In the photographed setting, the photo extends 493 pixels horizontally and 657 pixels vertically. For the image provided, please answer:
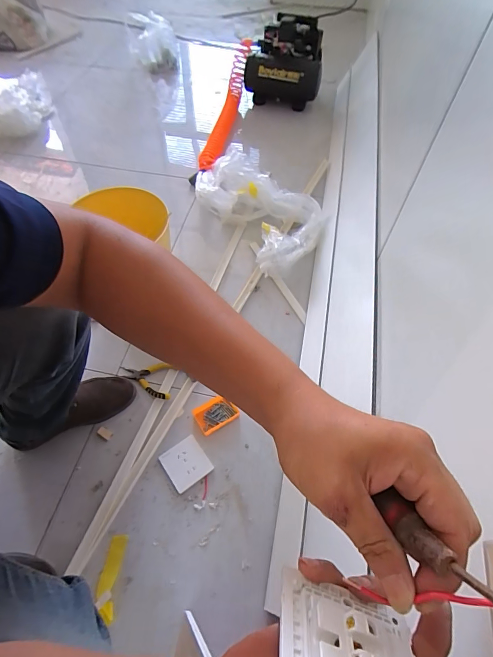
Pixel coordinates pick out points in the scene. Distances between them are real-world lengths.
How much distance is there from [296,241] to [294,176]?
0.67 m

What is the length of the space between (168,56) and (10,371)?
1.61 metres

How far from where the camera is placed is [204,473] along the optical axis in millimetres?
697

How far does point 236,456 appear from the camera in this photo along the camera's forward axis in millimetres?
735

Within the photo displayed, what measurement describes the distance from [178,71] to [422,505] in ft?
6.11

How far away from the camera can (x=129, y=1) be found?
164.8 cm

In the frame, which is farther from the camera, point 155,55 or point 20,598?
point 155,55

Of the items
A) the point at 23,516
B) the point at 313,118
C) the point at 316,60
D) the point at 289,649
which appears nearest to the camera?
the point at 289,649

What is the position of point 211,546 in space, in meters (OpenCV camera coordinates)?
(-0.067, 0.404, 0.638)

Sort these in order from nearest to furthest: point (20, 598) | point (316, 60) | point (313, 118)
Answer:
point (20, 598), point (316, 60), point (313, 118)

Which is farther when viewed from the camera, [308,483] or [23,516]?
[23,516]

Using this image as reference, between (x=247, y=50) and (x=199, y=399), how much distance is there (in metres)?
1.35

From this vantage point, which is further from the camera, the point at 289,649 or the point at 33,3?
the point at 33,3

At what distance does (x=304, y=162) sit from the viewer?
1.50 meters

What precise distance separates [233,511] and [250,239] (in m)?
0.74

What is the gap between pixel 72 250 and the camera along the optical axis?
27.4 cm

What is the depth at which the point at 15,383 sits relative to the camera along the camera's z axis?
0.44 metres

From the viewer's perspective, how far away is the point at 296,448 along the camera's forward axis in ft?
0.71

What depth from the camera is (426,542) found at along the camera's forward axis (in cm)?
18.5

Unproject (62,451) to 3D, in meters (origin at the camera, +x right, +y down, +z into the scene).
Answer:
(-0.385, 0.258, 0.710)

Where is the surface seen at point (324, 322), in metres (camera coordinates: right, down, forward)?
(0.197, -0.014, 0.895)

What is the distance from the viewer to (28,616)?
1.071 ft

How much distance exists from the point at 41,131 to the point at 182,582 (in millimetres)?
1456
